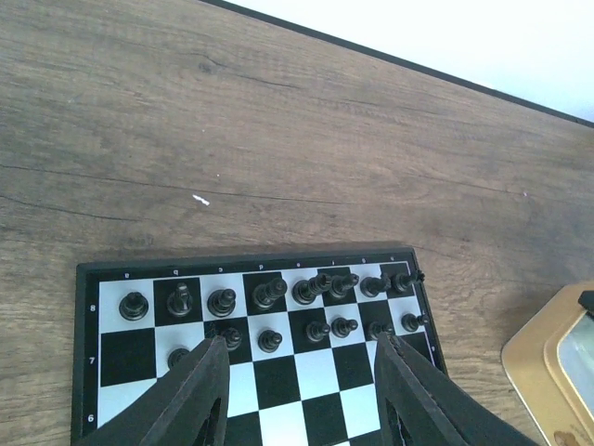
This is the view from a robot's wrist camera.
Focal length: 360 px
> Is the board at (306, 372) out past 19 centimeters from the camera?
Yes.
> If I drew a straight line from the spot at pixel (32, 244) to the board at (306, 372), how long would it be? [centimeters]
21.0
> Guess how far the spot at pixel (404, 319) is from the lens. [centimeters]
31.4
> How far back from the lens is the spot at pixel (363, 298)? [centimeters]
30.8
> I need the actual distance from the spot at pixel (382, 224) to the spot at pixel (404, 319), not the on-screen one. [centimeters]
9.9
> I need to know if the spot at pixel (43, 135) is closer than 14 centimeters to the camera.
No.
> Find the distance between the spot at pixel (32, 244) and the camera. [centimeters]
24.3
